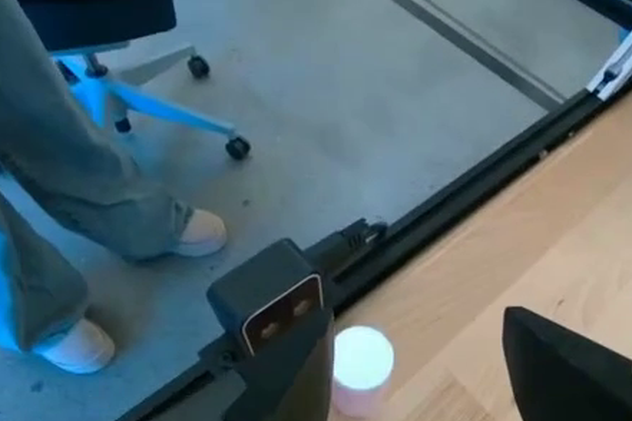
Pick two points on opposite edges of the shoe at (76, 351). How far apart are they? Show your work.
Actual span ≈ 10.3 cm
Opposite edges: (65, 334), (91, 373)
Span in the image = √((91 - 65)² + (373 - 334)²) = 47 px
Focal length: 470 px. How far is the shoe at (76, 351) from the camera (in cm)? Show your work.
Depth = focal length × actual span / span in the image = 470 × 10.3 / 47 = 103.0 cm
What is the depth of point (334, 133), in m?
1.456
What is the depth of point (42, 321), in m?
0.917
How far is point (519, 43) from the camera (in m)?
1.804
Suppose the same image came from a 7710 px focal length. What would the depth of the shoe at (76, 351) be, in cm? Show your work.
Depth = focal length × actual span / span in the image = 7710 × 10.3 / 47 = 1689.6 cm
